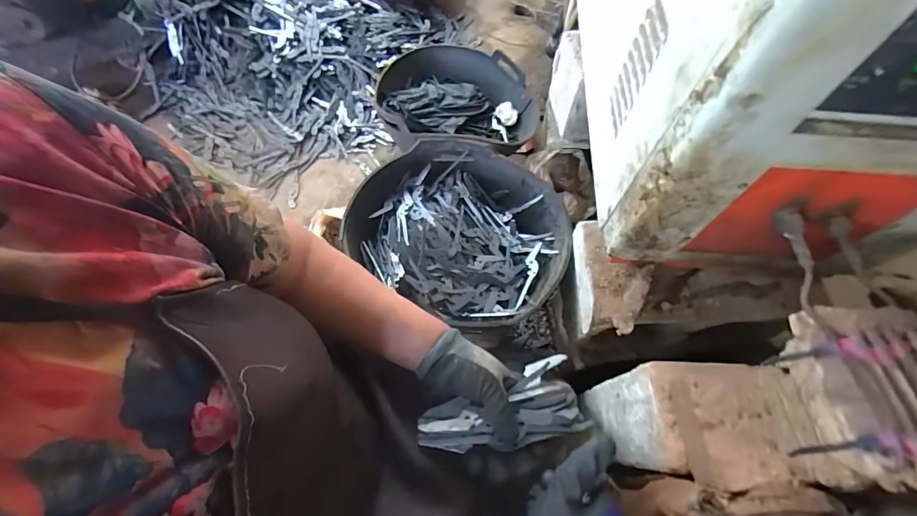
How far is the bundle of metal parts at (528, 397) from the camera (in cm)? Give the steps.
Edges: (418, 443), (573, 390)
True size ≈ 17.4 cm
Size in the image = √((573 − 418)² + (443 − 390)²) = 164 px
Focal length ≈ 400 px
Distance from the camera = focal length × true size ÷ size in the image = 400 × 17.4 ÷ 164 = 42.4 cm
